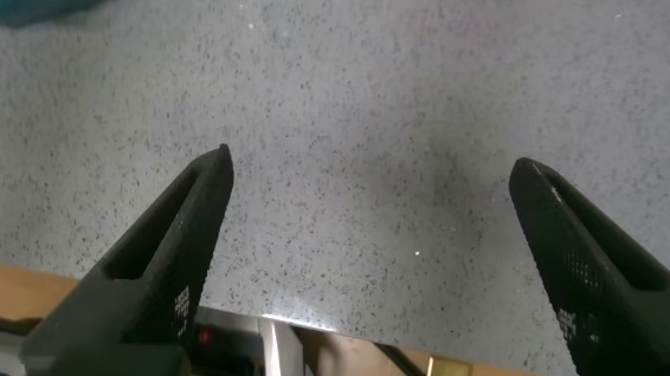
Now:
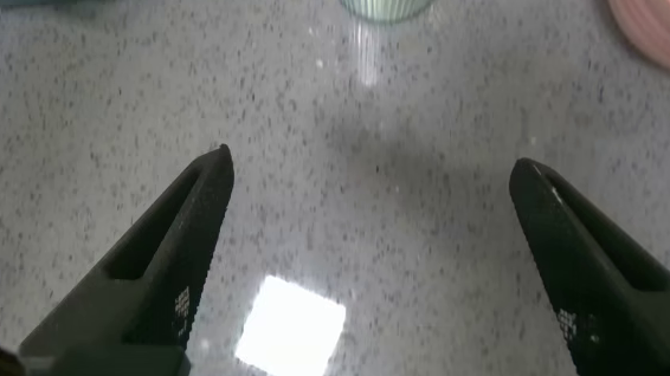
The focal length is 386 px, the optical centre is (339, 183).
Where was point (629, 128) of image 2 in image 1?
[464, 30]
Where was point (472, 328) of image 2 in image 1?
[387, 180]
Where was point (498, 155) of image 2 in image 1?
[383, 63]
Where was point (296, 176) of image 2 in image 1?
[246, 103]
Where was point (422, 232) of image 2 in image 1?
[340, 123]
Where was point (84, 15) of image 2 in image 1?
[77, 23]
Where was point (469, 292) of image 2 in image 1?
[380, 157]
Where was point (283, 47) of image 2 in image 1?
[224, 20]
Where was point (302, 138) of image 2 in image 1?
[247, 77]
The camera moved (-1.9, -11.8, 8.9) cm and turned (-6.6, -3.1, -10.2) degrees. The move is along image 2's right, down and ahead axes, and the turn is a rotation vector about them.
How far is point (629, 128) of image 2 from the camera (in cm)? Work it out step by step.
In image 1: (464, 30)
Lens distortion: small
Without the rotation = (464, 30) rotated by (6.6, 3.1, 10.2) degrees = (526, 1)
Parallax in y = 1 - 128 = -127 px
Pixels from centre = 1 - 183 = -182 px
Depth = (focal length * move down - pixels from centre * move ahead) / parallax = (386 * (-11.8) - (-182) * 8.9) / (-127) = (-4554.8 - (-1619.8)) / (-127) = -2935 / (-127) = 23.1 cm
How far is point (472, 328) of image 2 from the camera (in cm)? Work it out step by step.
In image 1: (387, 180)
Lens distortion: small
Without the rotation = (387, 180) rotated by (6.6, 3.1, 10.2) degrees = (412, 146)
Parallax in y = 146 - 328 = -182 px
Pixels from centre = 146 - 183 = -37 px
Depth = (focal length * move down - pixels from centre * move ahead) / parallax = (386 * (-11.8) - (-37) * 8.9) / (-182) = (-4554.8 - (-329.3)) / (-182) = -4225.5 / (-182) = 23.2 cm
